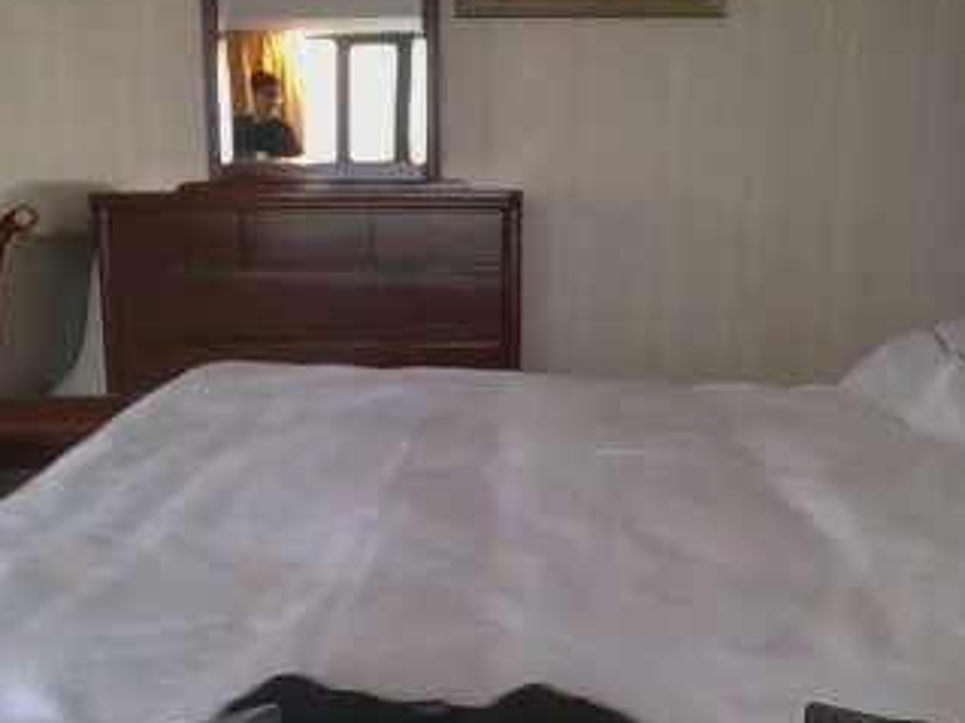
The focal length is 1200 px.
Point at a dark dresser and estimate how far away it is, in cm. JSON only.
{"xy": [222, 267], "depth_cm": 321.3}
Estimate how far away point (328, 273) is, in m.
3.217
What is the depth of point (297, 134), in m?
3.544
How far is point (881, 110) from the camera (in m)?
3.552
